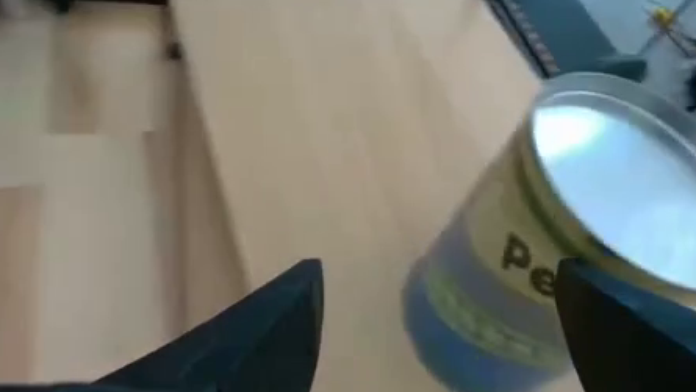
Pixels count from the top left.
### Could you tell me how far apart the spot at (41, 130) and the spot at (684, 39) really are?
2.825 m

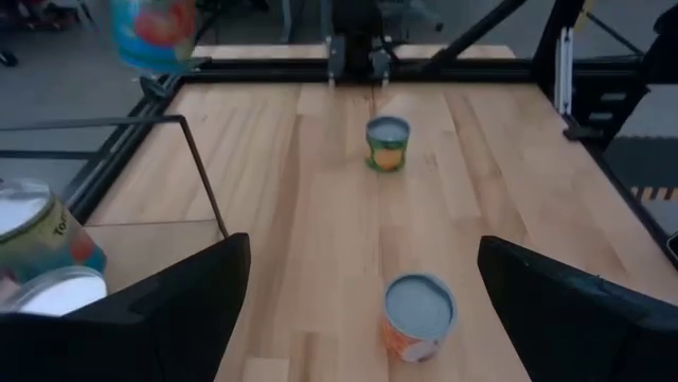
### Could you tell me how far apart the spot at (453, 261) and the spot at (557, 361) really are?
0.340 m

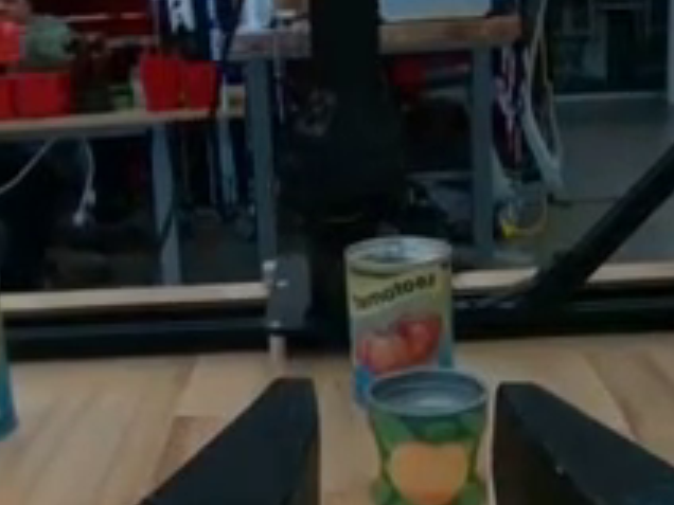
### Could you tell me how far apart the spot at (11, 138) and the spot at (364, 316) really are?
2.597 m

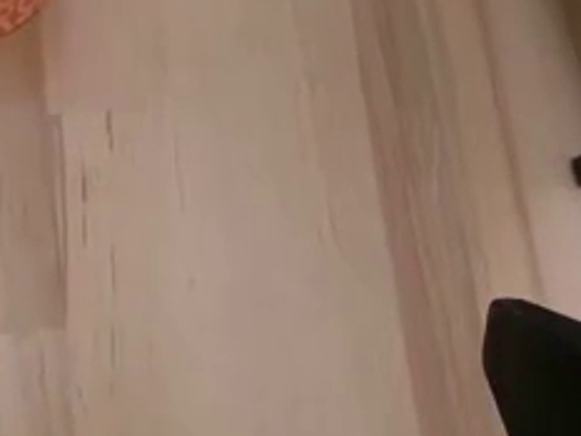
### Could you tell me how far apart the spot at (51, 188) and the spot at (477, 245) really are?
0.149 m

